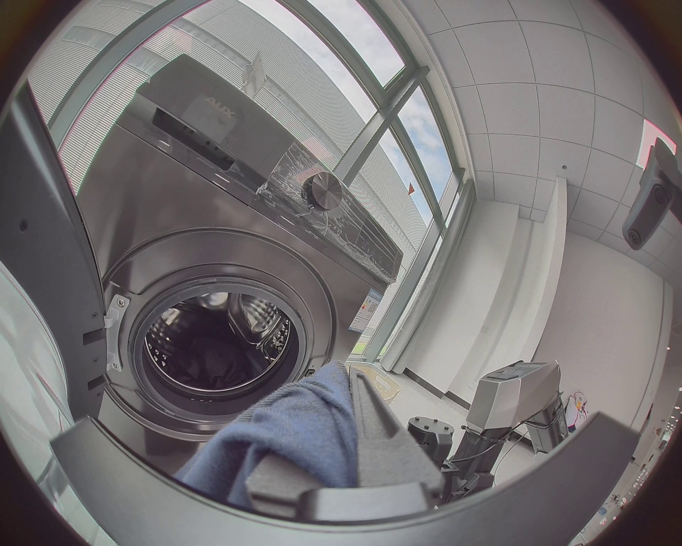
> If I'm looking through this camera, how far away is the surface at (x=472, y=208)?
About 2.40 m.
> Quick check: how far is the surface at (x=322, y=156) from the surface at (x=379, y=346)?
About 1.96 m.
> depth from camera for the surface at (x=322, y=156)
About 1.07 m.
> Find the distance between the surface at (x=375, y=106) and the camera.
About 1.12 m.
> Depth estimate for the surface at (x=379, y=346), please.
About 2.03 m.
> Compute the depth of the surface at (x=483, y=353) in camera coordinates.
About 1.91 m.
